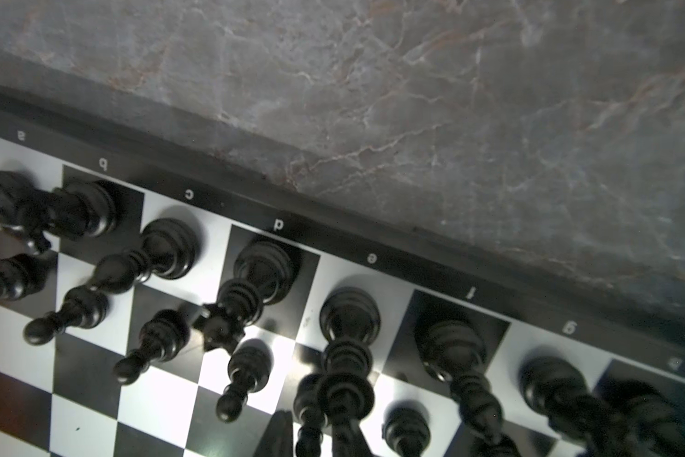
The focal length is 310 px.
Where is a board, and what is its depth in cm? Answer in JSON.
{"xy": [91, 451], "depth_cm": 14.0}
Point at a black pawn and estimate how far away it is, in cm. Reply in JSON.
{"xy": [251, 361], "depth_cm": 10.9}
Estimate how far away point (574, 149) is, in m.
0.098
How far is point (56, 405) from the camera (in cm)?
13.7
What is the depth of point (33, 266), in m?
0.121
